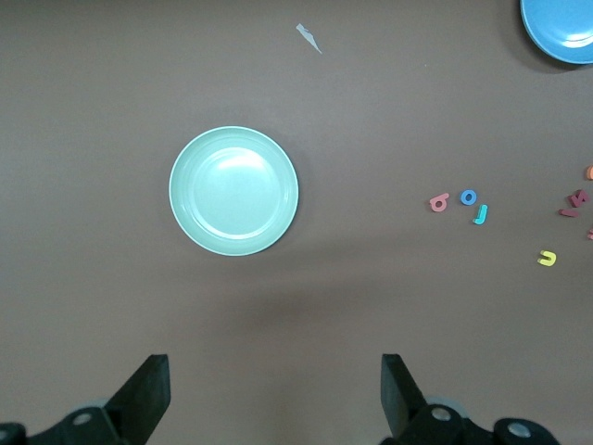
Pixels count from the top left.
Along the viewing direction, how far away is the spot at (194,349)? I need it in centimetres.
About 60.9 cm from the camera.

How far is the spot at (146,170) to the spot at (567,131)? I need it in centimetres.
That's roughly 67.3 cm.

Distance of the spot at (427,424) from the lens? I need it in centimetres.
Maybe 10.1 cm.

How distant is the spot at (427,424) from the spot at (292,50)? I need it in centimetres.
It's about 55.3 cm.

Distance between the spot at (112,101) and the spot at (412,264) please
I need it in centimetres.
roughly 54.4 cm

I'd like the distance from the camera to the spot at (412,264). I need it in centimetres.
About 59.5 cm from the camera.

